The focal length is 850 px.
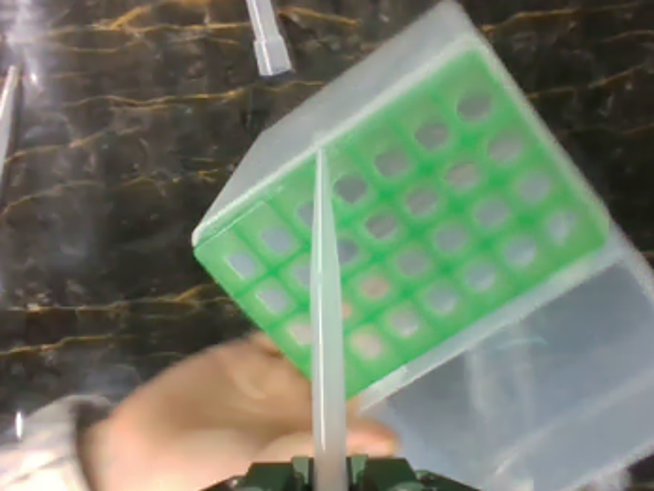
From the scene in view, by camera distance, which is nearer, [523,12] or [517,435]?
[523,12]

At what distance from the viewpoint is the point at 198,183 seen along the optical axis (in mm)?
434

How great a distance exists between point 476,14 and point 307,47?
8.0cm

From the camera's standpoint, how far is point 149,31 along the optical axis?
404 mm

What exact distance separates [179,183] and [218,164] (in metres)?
0.024

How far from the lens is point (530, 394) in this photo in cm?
46.1

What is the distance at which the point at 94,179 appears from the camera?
1.437 feet

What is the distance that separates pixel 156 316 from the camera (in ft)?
1.539

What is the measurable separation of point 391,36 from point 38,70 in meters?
0.172

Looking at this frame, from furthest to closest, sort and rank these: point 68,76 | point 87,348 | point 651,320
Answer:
point 87,348 → point 651,320 → point 68,76

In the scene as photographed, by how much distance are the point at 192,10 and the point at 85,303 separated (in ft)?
0.568

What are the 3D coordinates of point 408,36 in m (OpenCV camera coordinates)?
(0.038, -0.096, 0.390)

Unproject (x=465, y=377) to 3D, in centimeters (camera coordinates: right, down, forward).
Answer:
(7.5, 7.1, 45.9)

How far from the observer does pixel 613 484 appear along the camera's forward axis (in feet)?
1.605

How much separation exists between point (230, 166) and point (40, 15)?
0.371 ft

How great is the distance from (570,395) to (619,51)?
18.6cm

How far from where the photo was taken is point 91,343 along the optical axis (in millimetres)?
479

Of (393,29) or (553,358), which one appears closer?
(393,29)

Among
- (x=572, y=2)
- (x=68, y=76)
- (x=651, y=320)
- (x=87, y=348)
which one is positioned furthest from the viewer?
(x=87, y=348)

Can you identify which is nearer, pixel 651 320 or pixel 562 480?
pixel 651 320

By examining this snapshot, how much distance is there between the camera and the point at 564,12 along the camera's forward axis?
15.16 inches

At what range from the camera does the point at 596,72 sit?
1.296ft

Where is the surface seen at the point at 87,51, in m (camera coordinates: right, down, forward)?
(-0.115, -0.093, 0.411)
